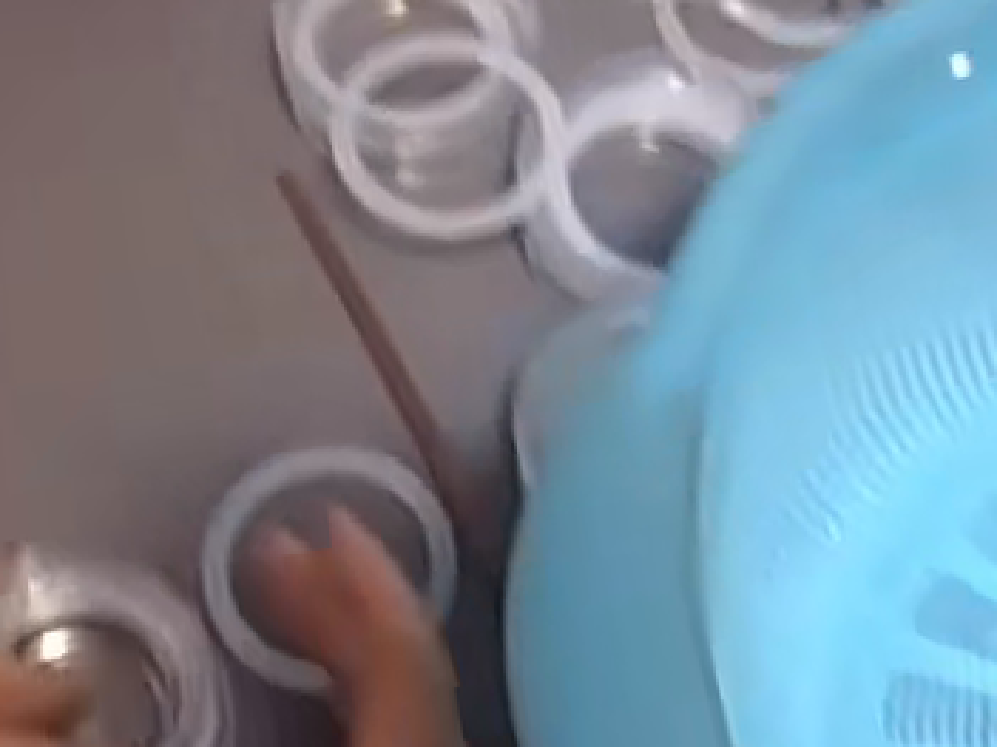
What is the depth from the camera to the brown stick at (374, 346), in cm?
47.9
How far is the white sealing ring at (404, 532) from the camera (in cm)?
44.0
